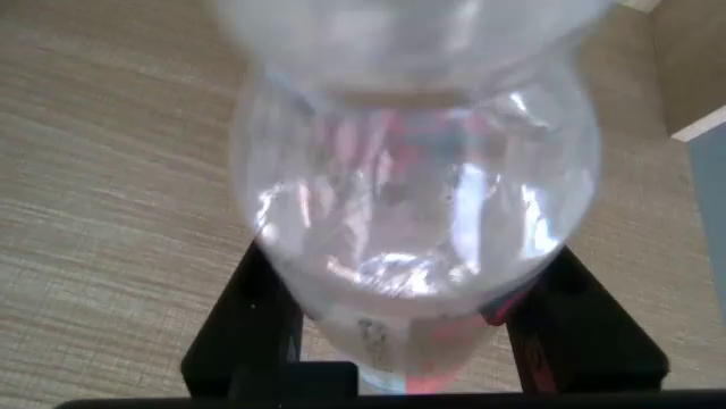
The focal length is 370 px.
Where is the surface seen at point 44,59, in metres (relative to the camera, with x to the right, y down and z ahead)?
(-0.196, -0.089, 0.226)

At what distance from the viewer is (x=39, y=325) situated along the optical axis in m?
0.174

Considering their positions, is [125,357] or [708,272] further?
[708,272]

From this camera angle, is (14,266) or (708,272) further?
(708,272)

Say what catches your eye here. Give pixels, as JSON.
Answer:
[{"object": "clear plastic bottle", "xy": [414, 216]}]

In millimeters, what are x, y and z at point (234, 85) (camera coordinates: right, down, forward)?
(-84, -78, 245)

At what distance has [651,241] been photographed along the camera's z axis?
0.835 ft

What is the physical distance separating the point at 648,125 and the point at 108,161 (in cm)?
39.5

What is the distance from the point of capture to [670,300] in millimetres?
239

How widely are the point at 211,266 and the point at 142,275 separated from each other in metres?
0.035

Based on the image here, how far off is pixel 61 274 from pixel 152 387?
7.5cm

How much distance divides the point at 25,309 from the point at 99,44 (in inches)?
6.56

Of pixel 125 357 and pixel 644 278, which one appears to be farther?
pixel 644 278

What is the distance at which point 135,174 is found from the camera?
0.212 m

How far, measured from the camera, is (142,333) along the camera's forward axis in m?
0.182

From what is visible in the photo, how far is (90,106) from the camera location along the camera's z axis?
0.726 ft

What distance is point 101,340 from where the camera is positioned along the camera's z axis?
0.582 feet

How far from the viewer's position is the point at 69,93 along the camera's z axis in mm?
221
